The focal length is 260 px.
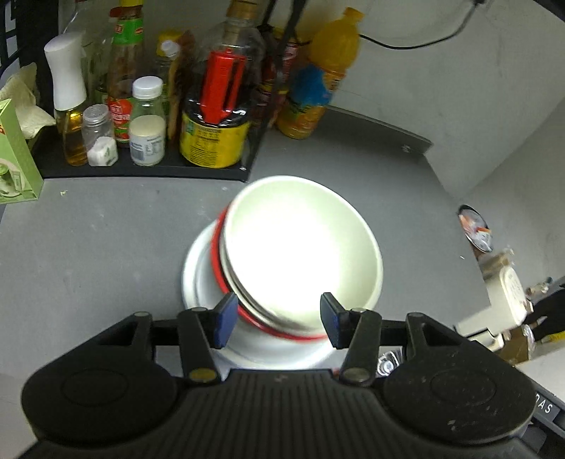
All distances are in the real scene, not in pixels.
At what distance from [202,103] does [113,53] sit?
5.83 inches

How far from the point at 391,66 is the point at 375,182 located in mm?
270

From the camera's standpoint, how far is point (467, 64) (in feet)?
1.384

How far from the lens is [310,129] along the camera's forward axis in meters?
0.482

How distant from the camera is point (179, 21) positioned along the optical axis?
0.295 metres

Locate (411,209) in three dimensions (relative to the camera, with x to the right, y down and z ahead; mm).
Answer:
(287, -57, 527)

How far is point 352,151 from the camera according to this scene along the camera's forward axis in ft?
1.812

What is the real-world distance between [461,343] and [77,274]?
0.356m

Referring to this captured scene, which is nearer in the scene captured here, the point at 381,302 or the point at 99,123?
the point at 99,123

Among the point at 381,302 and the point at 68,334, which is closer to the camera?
the point at 68,334

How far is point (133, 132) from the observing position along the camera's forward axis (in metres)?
0.294

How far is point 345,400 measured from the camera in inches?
1.95

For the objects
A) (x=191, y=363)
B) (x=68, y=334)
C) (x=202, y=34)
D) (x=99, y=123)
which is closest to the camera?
(x=191, y=363)

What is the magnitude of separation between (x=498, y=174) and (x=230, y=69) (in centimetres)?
121.6

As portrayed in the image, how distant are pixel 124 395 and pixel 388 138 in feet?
2.398

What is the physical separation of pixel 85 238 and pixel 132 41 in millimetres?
257

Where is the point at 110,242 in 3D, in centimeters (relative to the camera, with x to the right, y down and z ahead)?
(-21.7, 0.9, 28.1)

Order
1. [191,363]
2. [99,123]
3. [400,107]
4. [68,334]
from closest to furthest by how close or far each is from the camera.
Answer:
1. [191,363]
2. [68,334]
3. [99,123]
4. [400,107]

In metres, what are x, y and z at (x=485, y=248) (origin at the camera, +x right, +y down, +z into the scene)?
(0.796, 0.053, 0.801)

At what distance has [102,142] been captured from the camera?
0.279 m

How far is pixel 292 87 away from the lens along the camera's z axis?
1.371 feet

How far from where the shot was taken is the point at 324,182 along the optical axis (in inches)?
18.36

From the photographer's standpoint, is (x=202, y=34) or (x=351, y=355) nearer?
(x=351, y=355)
